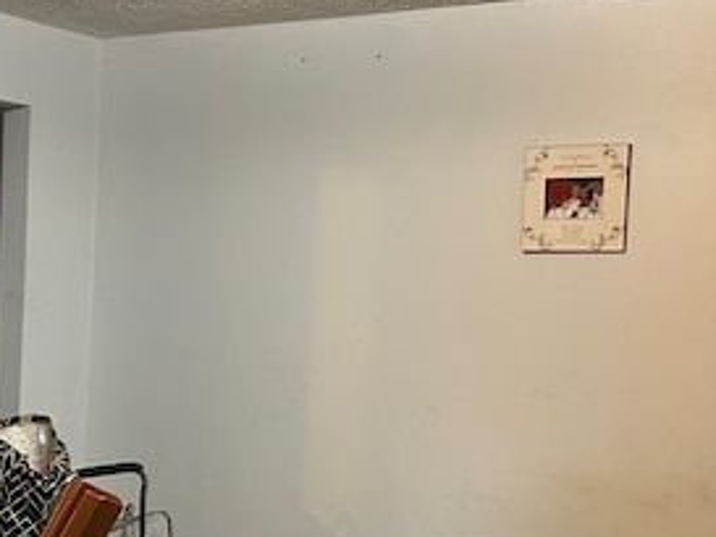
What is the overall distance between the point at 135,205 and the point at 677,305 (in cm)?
203

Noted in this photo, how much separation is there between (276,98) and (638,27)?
4.08 feet

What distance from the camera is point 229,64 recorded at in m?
4.30

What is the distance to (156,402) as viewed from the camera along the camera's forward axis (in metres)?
4.39

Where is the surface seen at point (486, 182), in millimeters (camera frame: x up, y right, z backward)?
(262, 388, -3789)

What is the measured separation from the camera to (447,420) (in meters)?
3.80

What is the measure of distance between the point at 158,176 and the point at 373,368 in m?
1.15

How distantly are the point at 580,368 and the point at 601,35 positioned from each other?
967 millimetres

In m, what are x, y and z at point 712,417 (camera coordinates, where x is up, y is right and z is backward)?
(-0.42, 0.97, -3.41)

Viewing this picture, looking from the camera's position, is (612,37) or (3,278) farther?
(3,278)

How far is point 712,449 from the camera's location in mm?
3404

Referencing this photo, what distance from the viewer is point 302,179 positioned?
413cm

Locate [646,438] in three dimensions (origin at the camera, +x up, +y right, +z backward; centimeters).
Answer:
(-49, 81, -349)

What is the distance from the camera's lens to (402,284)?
12.8 ft

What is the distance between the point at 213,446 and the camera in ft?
14.0

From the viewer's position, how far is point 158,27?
14.3ft

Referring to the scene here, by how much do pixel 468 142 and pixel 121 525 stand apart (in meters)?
1.71

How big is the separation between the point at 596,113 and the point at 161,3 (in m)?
1.44

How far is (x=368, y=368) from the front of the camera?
3.96m

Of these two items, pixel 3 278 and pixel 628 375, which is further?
pixel 3 278
